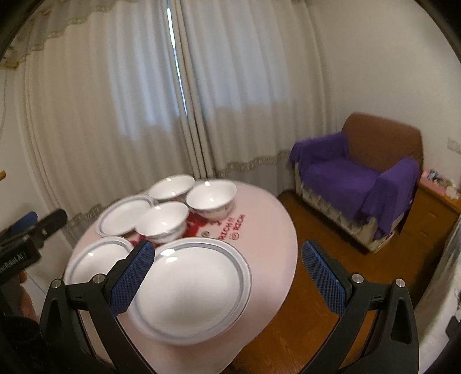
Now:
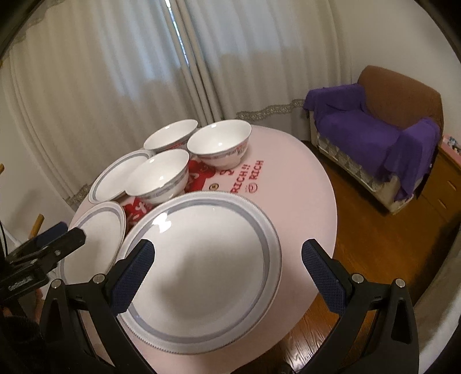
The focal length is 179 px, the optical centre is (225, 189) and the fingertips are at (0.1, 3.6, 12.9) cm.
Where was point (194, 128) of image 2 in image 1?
[192, 185]
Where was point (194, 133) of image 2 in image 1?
[191, 190]
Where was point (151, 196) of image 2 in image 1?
[157, 238]
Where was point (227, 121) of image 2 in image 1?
[218, 181]
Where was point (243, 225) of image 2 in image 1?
[225, 263]
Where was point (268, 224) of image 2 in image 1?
[243, 263]
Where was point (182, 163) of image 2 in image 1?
[183, 215]
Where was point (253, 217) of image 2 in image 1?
[234, 258]
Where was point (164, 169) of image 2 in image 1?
[167, 217]
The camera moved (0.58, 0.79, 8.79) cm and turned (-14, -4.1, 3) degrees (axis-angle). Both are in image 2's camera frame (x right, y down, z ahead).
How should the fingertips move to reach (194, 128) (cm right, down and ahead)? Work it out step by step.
Match in image 1: (192, 185)
Lens distortion: too large to triangulate
Depth by eye: about 32.9 cm
Right of the camera: about -6.0 cm
Down from the camera: about -11.7 cm
From the fingertips = (right, down, depth) - fingertips = (-6.0, -11.7, 32.9) - (0.1, 3.6, 12.9) = (-6.1, -15.3, 20.0) cm
Between the fingers? no
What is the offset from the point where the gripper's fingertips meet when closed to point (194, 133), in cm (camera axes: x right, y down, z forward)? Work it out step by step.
Match in image 1: (191, 190)
Lens distortion: too large to triangulate
Depth by eye: about 33.0 cm
Right of the camera: about -6.1 cm
Down from the camera: about -10.7 cm
From the fingertips = (right, down, depth) - fingertips = (-6.1, -10.7, 33.0) - (0.1, 3.6, 12.9) = (-6.2, -14.3, 20.1) cm
Between the fingers? no
